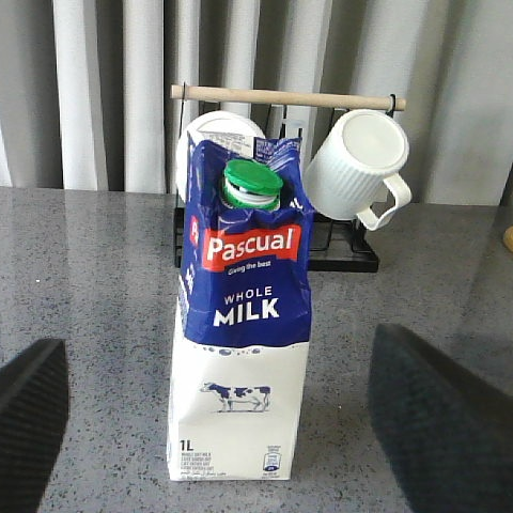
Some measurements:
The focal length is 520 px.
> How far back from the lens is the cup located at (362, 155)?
19.4 inches
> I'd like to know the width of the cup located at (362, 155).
3.9 inches
